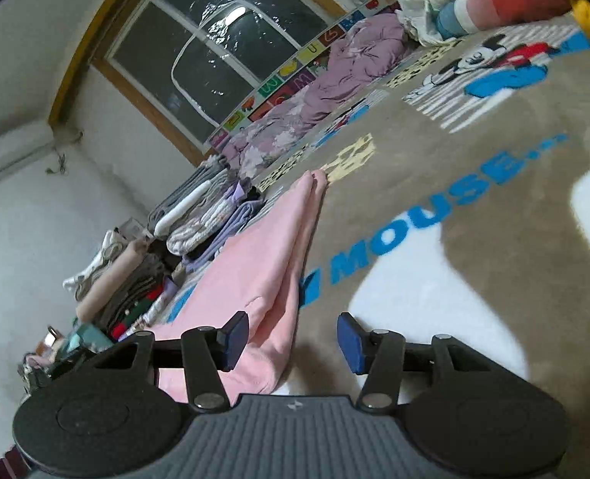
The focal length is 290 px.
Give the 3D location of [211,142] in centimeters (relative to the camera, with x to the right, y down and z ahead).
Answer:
(-59.8, -69.8, 191.4)

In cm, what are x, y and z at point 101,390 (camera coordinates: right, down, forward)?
(-4.5, 3.5, 4.8)

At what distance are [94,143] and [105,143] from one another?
0.16 meters

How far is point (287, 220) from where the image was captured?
28.8 centimetres

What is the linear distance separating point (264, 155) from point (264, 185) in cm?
59.8

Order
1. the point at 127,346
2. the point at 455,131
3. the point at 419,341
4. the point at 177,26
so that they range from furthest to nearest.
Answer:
the point at 177,26 > the point at 455,131 > the point at 419,341 > the point at 127,346

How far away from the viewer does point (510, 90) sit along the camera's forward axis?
181 millimetres

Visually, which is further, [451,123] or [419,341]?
[451,123]

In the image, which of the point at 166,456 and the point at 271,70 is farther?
the point at 271,70

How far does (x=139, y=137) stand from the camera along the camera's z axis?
1.99m

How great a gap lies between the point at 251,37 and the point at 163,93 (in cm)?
80.4

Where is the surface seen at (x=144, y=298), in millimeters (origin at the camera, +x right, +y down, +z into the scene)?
(-371, 142, 627)

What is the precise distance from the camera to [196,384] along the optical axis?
2.35 inches

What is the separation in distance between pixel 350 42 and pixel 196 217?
1.29 m

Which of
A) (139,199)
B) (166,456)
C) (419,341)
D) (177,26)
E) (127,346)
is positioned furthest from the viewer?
(139,199)

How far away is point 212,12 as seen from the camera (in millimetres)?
1418

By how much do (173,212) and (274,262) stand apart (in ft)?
1.67

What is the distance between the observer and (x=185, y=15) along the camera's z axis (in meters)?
1.45

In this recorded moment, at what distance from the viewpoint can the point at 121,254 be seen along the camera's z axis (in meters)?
0.60

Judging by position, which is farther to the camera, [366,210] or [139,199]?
[139,199]

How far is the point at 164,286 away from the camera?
2.154 feet

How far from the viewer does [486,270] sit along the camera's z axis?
10.4 centimetres

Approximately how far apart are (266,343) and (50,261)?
2.10 metres
